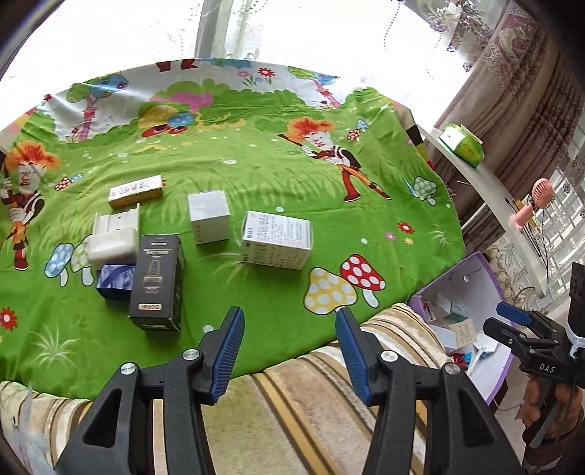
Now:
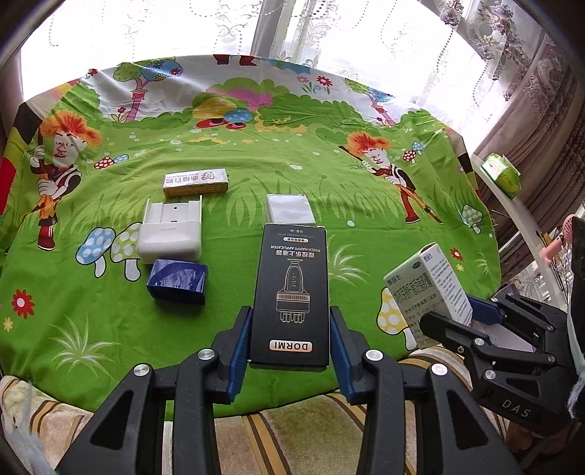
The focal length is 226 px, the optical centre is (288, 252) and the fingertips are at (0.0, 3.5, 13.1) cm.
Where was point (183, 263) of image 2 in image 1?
[124, 266]
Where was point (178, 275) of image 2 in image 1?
[121, 277]
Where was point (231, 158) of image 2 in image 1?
[169, 163]
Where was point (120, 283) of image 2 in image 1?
[79, 289]
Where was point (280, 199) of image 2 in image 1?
[200, 198]
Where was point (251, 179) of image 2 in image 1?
[185, 180]
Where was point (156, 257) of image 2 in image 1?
[103, 264]
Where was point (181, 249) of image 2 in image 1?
[119, 253]
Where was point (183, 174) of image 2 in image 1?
[125, 185]
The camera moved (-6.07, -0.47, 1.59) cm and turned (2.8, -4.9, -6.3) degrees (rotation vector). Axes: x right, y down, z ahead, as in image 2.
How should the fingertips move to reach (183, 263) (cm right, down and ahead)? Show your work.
Match in image 1: (124, 266)
Lens distortion: too large to triangulate
Depth by eye ≈ 17.0 cm
Right of the camera ≈ -8.5 cm
Down from the camera ≈ 0.8 cm
Offset = (right, down, depth) - fingertips = (-8.5, 0.8, 17.0) - (0.0, 3.5, 13.1) = (-8.5, -2.7, 3.9) cm
Is that point where the fingertips would close? no
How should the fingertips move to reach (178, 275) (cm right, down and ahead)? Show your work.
Match in image 1: (121, 277)
Lens distortion: too large to triangulate
Depth by eye ≈ 16.2 cm
Right of the camera ≈ -8.6 cm
Down from the camera ≈ 1.8 cm
Offset = (right, down, depth) - fingertips = (-8.6, 1.8, 16.2) - (0.0, 3.5, 13.1) = (-8.6, -1.7, 3.1) cm
Is that point where the fingertips would close? no
